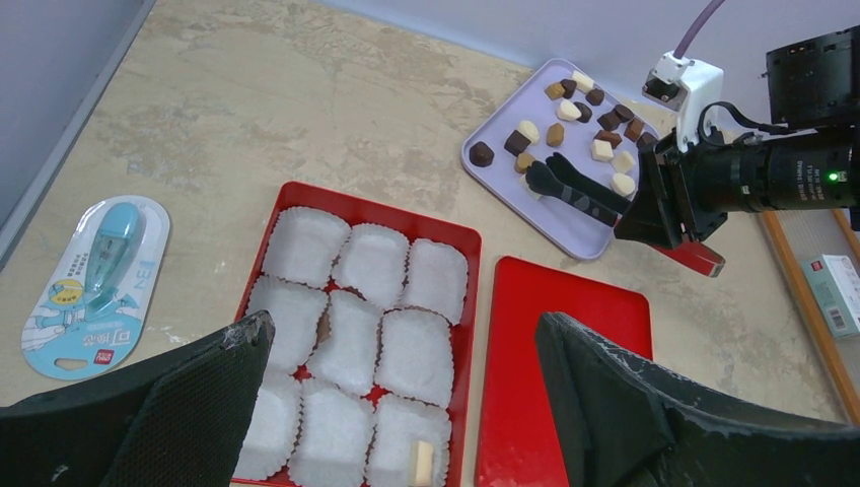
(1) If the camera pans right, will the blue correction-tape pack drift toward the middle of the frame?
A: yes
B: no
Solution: B
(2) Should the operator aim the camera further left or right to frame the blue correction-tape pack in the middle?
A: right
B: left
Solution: B
